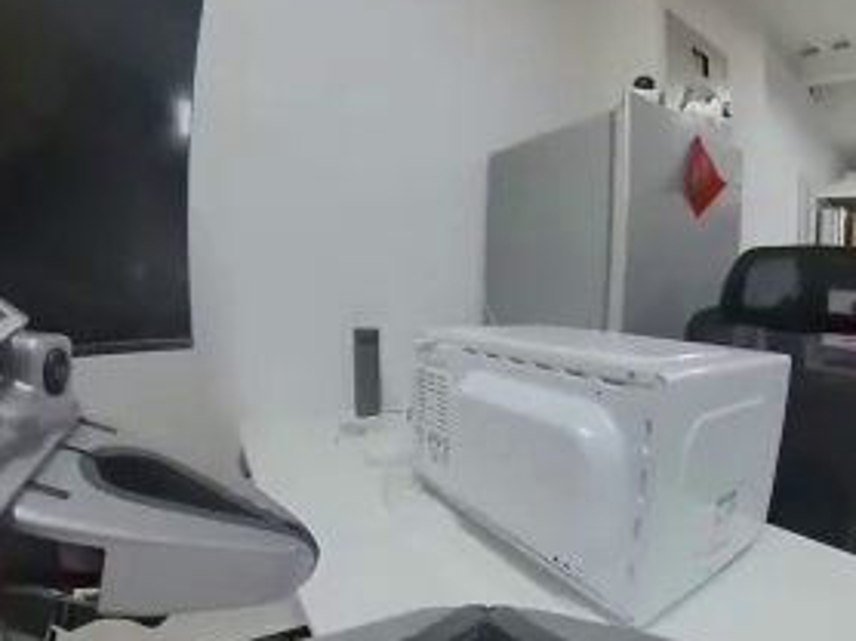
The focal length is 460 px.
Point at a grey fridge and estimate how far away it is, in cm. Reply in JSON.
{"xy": [598, 235], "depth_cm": 100.3}
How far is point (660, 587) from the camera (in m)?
0.408
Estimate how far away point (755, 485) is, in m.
0.508
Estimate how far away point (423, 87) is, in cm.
119.2
